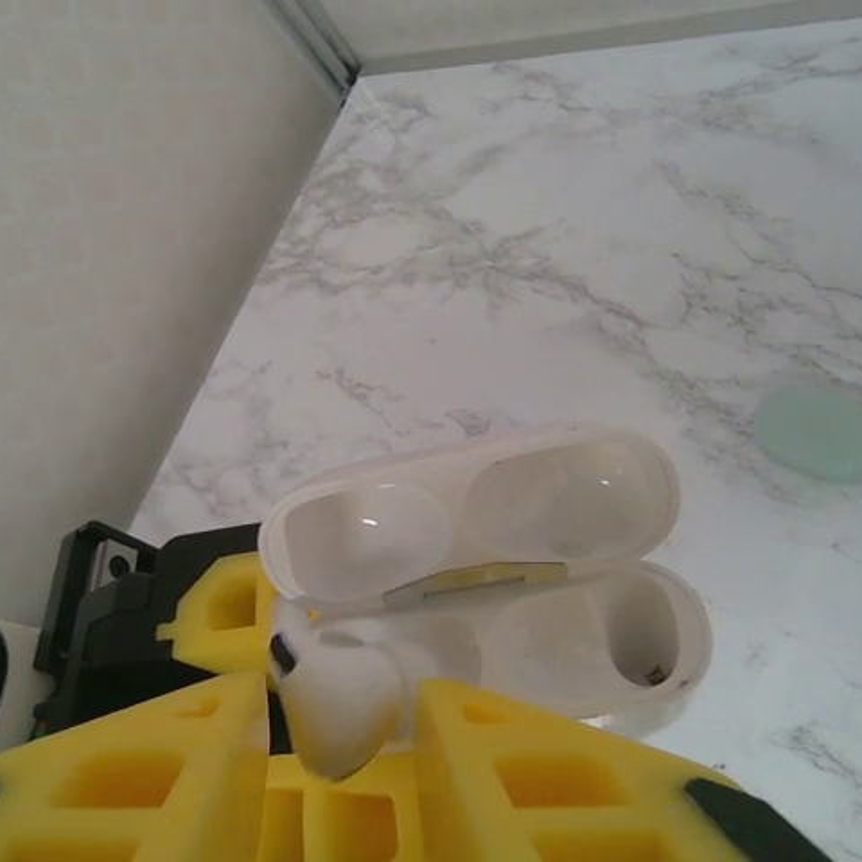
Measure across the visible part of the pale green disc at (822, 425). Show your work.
Real size ≈ 5.3 cm
Edge pixels: (801, 474), (840, 387)
Apparent size = √((840 - 801)² + (474 - 387)²) = 95 px
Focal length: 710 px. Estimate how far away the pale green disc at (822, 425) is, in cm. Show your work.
Depth = focal length × real size / apparent size = 710 × 5.3 / 95 = 39.6 cm
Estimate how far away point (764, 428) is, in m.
0.398
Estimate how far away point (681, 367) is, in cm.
44.0
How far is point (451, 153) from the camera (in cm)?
63.0
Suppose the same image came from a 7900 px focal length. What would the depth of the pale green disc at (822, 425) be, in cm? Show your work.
Depth = focal length × real size / apparent size = 7900 × 5.3 / 95 = 440.7 cm
